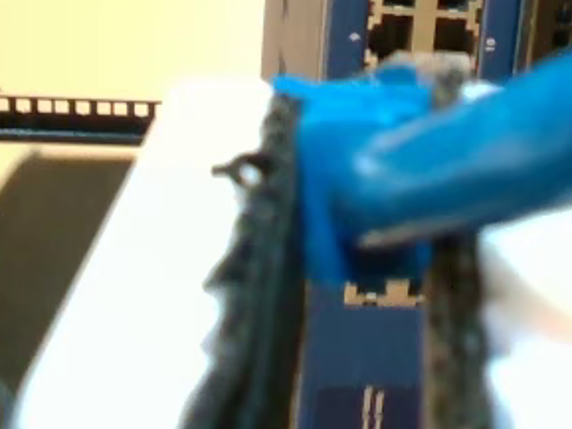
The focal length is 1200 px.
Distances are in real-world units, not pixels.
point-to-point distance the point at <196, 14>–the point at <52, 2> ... 0.3 metres
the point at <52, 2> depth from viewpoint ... 2.4 metres
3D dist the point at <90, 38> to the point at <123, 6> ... 0.1 metres
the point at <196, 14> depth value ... 2.5 metres
